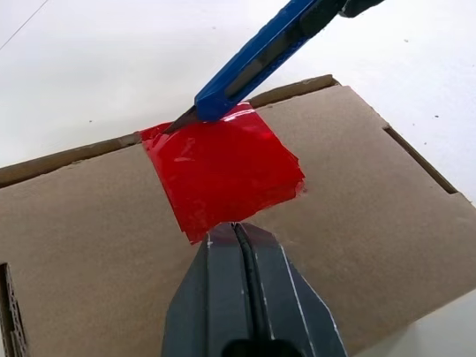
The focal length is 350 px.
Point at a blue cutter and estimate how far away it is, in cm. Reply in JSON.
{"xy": [302, 18], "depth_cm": 11.8}
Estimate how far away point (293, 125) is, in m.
0.141
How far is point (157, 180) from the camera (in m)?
0.120
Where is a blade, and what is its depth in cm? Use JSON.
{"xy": [188, 118], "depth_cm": 13.9}
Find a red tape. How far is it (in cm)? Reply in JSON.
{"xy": [223, 170], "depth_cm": 12.4}
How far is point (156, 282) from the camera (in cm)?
9.9
